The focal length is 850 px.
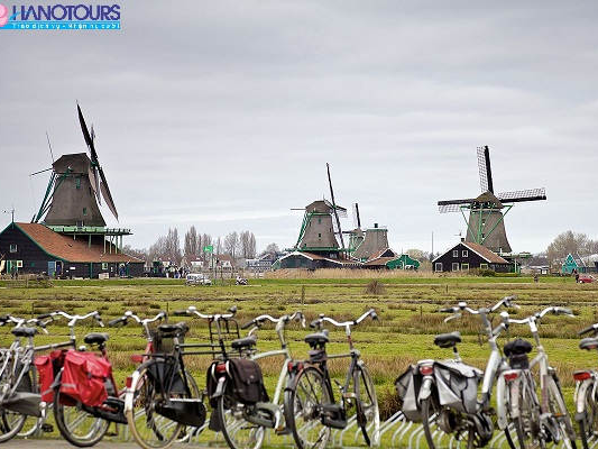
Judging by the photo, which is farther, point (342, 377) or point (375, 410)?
point (342, 377)

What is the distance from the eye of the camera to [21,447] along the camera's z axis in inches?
354

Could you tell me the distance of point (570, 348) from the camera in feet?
73.2

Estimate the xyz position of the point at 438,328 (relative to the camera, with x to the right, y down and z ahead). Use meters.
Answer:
(4.58, 3.42, 27.75)

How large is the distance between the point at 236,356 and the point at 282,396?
8.32 feet

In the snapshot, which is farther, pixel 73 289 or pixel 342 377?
pixel 73 289

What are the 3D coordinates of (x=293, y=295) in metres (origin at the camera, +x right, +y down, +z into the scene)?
(-0.33, 4.23, 50.20)

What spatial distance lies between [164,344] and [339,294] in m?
43.3

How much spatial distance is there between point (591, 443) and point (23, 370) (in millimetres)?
6081

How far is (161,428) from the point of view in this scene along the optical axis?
8982 mm

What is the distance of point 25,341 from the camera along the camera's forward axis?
10.3 meters

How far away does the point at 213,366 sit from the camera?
29.0 ft

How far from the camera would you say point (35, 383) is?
9.39 m

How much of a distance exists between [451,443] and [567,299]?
41624mm

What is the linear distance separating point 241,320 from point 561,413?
20.6m

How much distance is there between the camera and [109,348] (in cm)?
2129

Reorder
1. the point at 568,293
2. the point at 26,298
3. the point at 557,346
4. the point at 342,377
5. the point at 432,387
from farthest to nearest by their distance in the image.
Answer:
the point at 568,293, the point at 26,298, the point at 557,346, the point at 342,377, the point at 432,387

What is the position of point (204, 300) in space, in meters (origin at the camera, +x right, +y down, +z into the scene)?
(-5.04, 4.05, 45.26)

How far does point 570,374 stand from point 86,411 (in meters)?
9.44

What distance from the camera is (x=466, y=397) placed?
8.10 m

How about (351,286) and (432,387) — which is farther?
(351,286)

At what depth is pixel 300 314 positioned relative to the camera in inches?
368

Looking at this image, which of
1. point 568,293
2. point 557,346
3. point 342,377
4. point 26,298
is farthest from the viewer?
point 568,293
